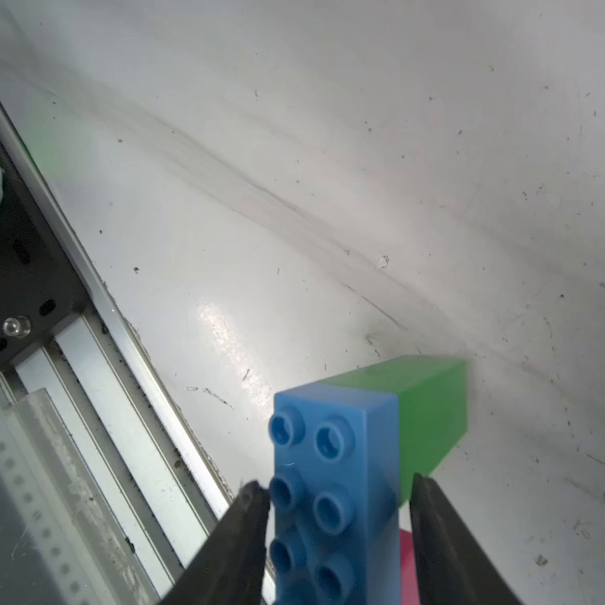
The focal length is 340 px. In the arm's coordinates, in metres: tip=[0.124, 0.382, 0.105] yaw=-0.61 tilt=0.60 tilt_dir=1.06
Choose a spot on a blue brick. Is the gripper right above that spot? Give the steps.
Blue brick: pixel (332, 425)
Going straight down, the gripper lands at: (339, 500)
Offset right in the picture ≈ -0.001 m
Offset up in the picture ≈ 0.021 m
Picture right, in the arm's axes = (cos(yaw), sin(yaw)) = (cos(-0.61), sin(-0.61)) = (0.820, -0.573)
Picture up, in the arm's axes = (-sin(yaw), cos(yaw)) = (0.573, 0.820)
Move = offset right × picture right + offset up × picture up = -0.001 × (0.820, -0.573) + 0.021 × (0.573, 0.820) = (0.011, 0.018) m
Goal = tip + move = (0.124, 0.382) + (0.011, 0.018) = (0.135, 0.400) m
Distance to move = √(0.011² + 0.018²) = 0.021 m
Lined up (within 0.02 m)? 0.021 ≥ 0.02, so no
